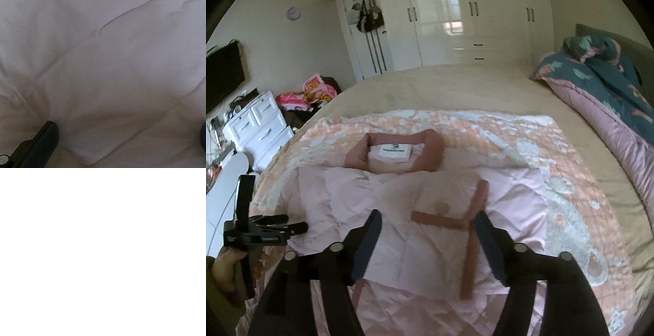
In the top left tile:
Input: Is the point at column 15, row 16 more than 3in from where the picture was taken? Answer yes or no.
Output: Yes.
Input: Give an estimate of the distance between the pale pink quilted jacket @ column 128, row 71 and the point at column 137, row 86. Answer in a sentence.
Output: The distance separating the pale pink quilted jacket @ column 128, row 71 and the point at column 137, row 86 is roughly 1.1cm.
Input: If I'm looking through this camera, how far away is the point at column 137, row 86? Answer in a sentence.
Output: Along the camera's viewing axis, the point at column 137, row 86 is 11.1cm out.
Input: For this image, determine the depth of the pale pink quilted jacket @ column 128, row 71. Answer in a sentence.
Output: In this image, the depth of the pale pink quilted jacket @ column 128, row 71 is roughly 11.3cm.
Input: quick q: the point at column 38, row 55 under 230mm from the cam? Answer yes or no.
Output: Yes.
